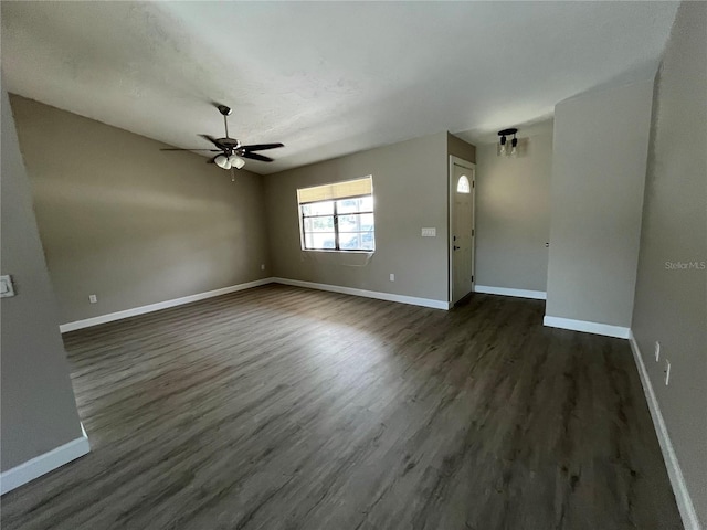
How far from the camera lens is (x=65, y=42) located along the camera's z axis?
275cm

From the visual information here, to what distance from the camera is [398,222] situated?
4.79 metres

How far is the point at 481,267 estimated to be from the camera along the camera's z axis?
17.1 feet

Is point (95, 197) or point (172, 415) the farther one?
point (95, 197)

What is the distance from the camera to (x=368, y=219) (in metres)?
5.23

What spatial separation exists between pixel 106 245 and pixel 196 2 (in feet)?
13.7

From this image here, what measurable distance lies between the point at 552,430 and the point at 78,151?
659 centimetres

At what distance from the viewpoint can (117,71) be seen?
10.3 feet

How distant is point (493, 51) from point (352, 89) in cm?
137

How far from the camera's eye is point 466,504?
1429mm

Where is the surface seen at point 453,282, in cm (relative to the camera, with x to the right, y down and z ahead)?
(154, 26, 448)

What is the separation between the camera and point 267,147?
11.1ft

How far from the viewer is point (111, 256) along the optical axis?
4.73 m

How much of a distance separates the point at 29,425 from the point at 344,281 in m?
4.50

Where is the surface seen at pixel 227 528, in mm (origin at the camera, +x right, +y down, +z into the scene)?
(-598, 1247, 1373)

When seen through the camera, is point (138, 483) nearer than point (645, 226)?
Yes

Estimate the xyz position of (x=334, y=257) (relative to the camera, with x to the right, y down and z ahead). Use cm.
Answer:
(-39, -15, 588)

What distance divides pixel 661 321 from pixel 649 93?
2286 mm

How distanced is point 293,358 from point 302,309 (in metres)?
1.81

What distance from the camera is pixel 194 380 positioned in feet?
9.04

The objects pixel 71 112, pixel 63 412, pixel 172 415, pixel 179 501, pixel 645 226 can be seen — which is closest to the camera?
pixel 179 501

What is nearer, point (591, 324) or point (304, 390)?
point (304, 390)

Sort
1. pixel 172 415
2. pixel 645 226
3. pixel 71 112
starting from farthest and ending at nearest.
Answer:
pixel 71 112
pixel 645 226
pixel 172 415
